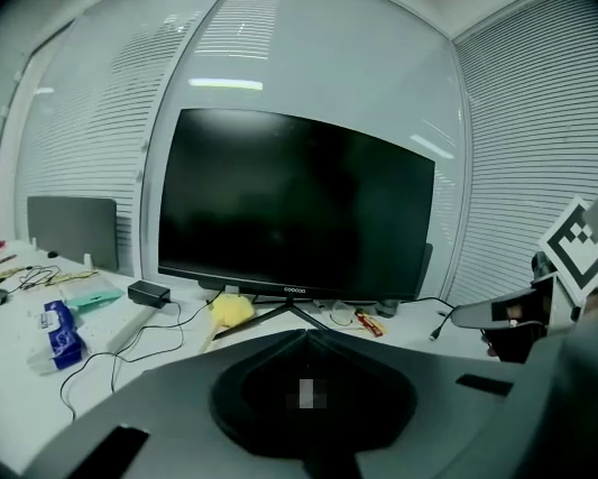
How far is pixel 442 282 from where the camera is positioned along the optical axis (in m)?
0.63

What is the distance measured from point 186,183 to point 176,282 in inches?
13.01

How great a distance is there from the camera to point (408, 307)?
518mm

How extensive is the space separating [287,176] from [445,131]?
2.549ft

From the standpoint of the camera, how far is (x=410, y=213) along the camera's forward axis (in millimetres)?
339

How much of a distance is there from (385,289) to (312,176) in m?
0.30

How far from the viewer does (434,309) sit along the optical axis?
1.684ft

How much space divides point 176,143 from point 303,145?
26.1 cm

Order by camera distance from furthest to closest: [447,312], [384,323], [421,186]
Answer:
[447,312], [384,323], [421,186]

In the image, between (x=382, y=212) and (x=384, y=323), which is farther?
(x=384, y=323)

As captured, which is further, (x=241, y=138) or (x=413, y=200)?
(x=413, y=200)

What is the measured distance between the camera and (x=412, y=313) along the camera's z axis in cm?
48.0

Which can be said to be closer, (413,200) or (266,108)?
(413,200)

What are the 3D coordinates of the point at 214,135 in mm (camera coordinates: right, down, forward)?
(-166, -207, 289)

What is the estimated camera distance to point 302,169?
12.26 inches

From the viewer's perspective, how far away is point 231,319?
12.40 inches

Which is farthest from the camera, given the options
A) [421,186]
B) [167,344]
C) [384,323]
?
[384,323]

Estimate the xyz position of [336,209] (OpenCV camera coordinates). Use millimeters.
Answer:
(72, -60, 324)

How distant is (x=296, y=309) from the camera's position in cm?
40.5

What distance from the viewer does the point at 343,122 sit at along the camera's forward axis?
472 millimetres

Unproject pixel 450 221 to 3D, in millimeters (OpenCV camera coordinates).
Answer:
(662, -88, 586)

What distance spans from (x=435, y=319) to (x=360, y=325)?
0.32 metres

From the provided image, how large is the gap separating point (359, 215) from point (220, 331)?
0.37m
